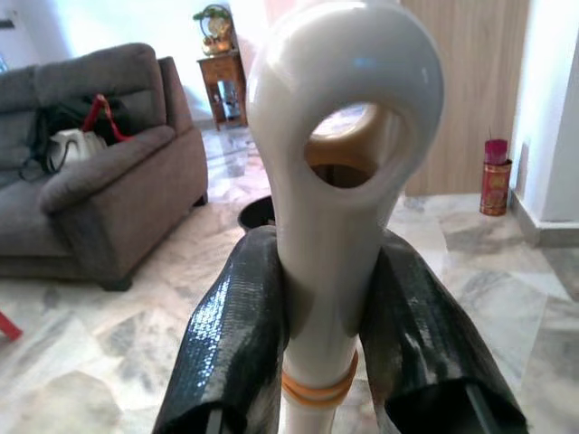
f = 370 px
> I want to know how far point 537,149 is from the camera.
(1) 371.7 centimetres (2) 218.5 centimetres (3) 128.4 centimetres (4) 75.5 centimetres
(3)
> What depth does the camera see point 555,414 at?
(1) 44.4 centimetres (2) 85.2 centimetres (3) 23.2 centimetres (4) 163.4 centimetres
(2)
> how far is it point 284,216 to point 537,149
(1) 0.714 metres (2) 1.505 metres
(2)
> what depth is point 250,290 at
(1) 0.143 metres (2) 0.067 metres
(2)
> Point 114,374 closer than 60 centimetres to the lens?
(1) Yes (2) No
(2)
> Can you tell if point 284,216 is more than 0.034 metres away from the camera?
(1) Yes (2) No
(1)
